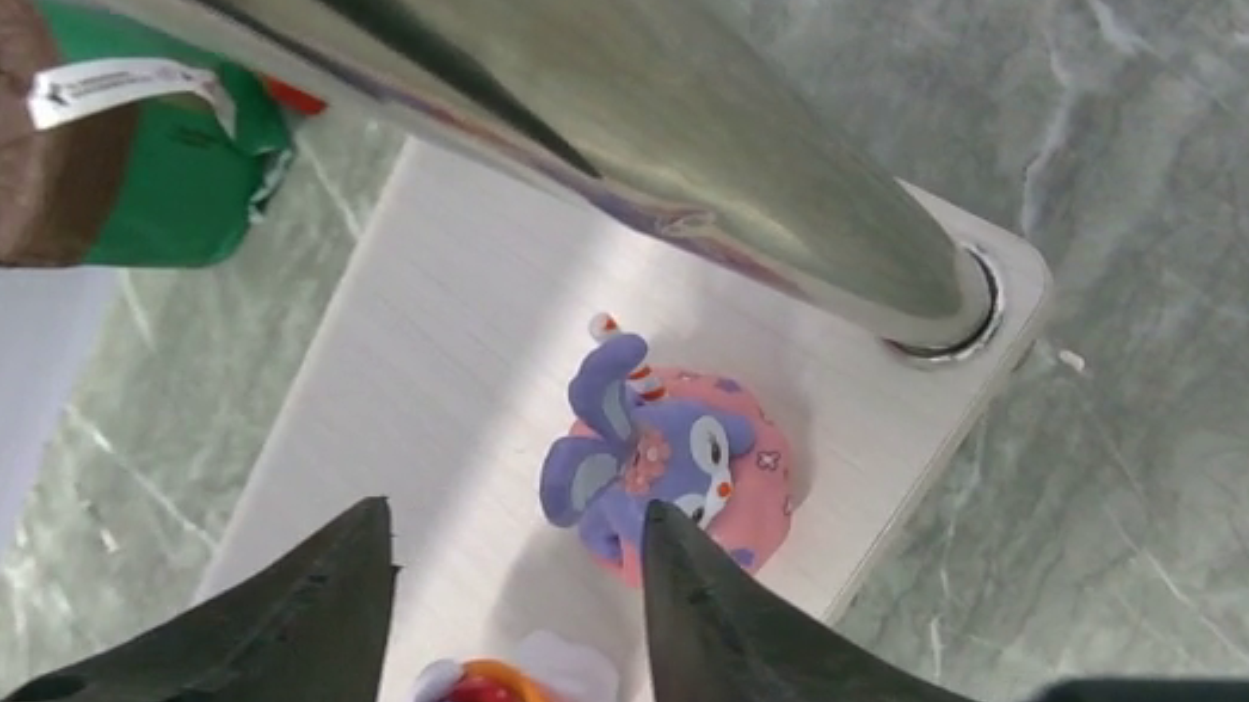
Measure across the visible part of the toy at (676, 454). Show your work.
Physical span ≈ 5.3 cm
Edges: (616, 572), (716, 376)
Span in pixels = √((716 − 616)² + (572 − 376)²) = 220 px
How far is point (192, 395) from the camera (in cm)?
48.3
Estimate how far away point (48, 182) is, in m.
0.375
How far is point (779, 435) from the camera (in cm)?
22.6
